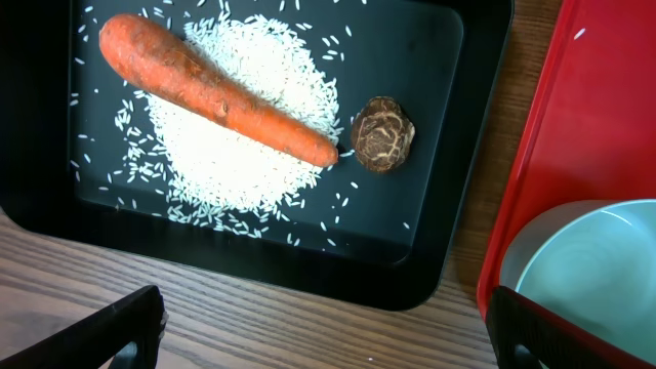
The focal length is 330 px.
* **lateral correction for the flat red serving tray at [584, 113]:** right
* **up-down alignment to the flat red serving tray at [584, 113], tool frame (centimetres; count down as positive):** -2.5
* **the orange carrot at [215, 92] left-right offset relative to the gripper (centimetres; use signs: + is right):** -6.2
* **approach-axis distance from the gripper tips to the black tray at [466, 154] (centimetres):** 9.3
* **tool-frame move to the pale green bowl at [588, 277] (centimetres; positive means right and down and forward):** [17.0, 7.5, 9.5]
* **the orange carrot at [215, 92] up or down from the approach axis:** up
